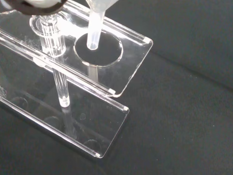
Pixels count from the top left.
(1) How much distance separates the camera from point [65, 165]?
Solution: About 13.4 inches.
(2) Distance from camera: which is greater, point [12, 19] or point [170, 33]?
Solution: Point [170, 33].
(3) For point [87, 144] and point [77, 5], whose distance to the camera is larger?
Solution: Point [87, 144].
(4) i need the depth for point [167, 87]
Solution: About 16.9 inches.
(5) Tell me the distance between the camera and point [109, 106].
Solution: About 15.5 inches.
